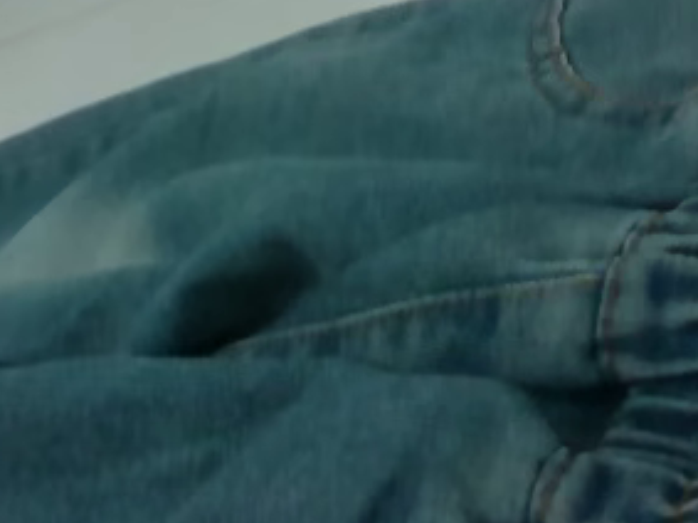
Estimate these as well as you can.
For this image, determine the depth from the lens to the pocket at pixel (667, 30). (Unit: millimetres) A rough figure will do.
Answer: Approximately 339 mm
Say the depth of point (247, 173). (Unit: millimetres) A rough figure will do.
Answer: Approximately 390 mm
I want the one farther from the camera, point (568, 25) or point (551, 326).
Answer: Point (568, 25)
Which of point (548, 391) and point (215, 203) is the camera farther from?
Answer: Point (215, 203)
